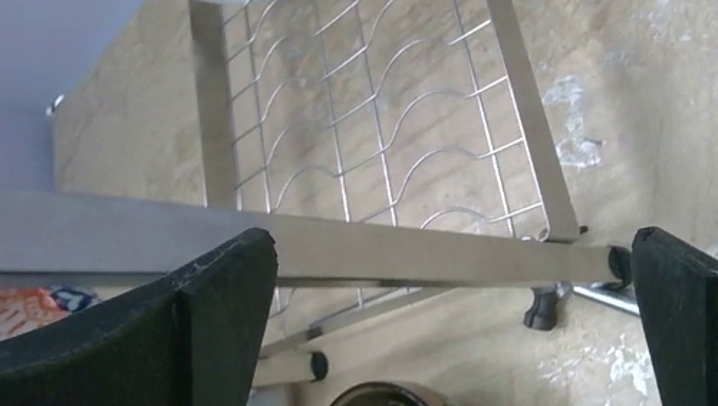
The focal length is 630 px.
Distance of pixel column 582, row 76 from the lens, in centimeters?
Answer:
That's 36 cm.
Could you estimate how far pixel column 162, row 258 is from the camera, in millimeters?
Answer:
161 mm.
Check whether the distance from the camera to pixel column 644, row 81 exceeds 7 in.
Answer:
Yes.
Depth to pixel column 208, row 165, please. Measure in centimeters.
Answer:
That's 53 cm.
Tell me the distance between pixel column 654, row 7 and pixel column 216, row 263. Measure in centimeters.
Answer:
Around 30 cm.
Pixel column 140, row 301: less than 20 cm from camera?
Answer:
Yes.
